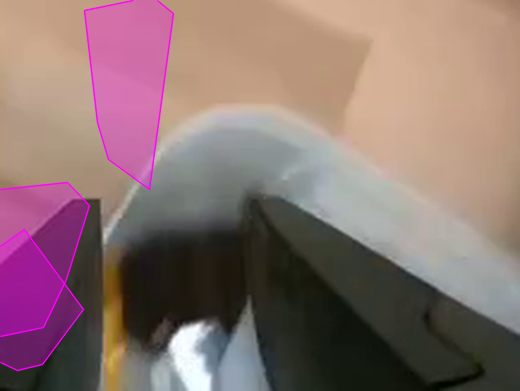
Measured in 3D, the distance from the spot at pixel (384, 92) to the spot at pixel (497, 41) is forty-four millimetres.
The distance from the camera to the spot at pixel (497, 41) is two hundred seventy-eight millimetres.
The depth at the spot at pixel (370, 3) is two hundred sixty-seven millimetres.
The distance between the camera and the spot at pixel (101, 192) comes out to two hundred forty-seven millimetres.
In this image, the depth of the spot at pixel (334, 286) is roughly eighty-one millimetres.
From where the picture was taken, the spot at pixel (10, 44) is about two hundred forty millimetres away.
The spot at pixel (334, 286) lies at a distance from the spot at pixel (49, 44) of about one hundred eighty-seven millimetres.
